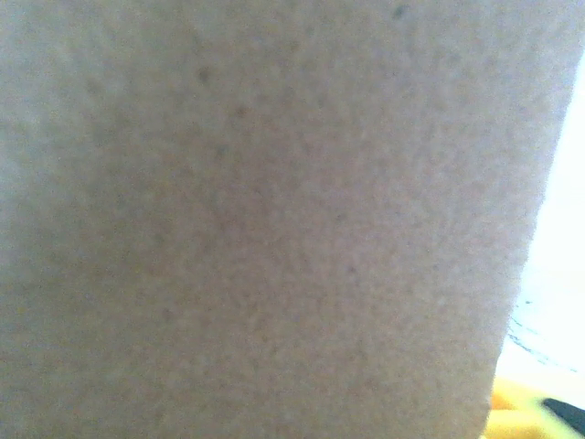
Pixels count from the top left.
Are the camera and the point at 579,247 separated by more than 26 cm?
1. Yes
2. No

2

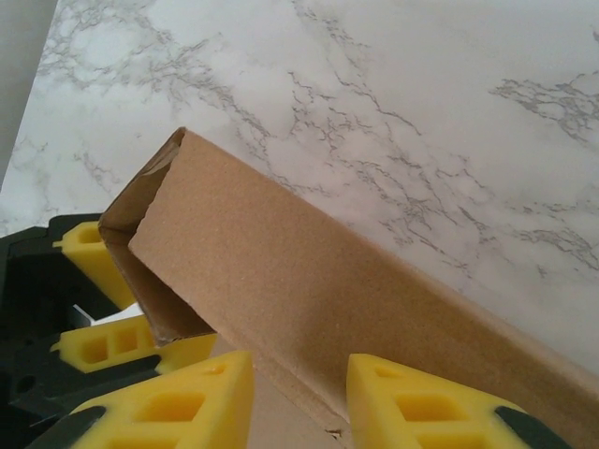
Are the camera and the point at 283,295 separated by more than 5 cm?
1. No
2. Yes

2

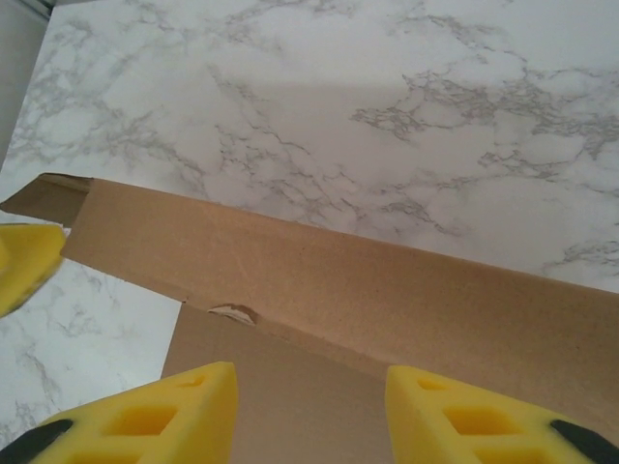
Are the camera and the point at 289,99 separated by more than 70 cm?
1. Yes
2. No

2

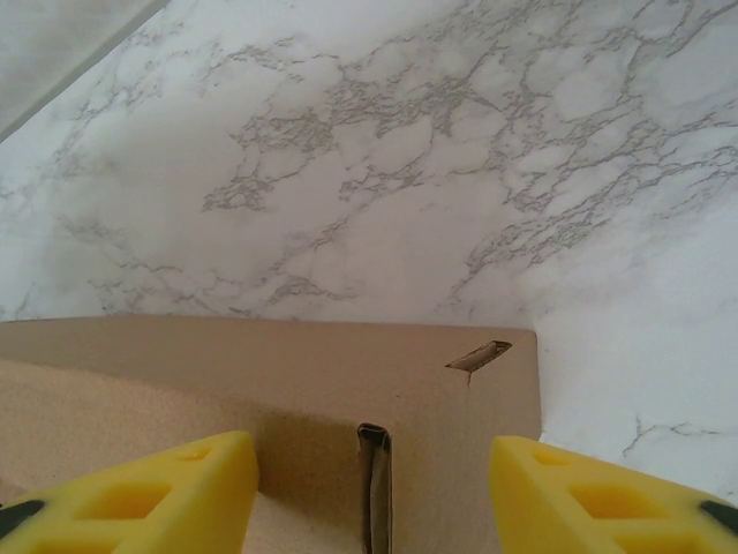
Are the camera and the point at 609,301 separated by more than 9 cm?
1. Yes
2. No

1

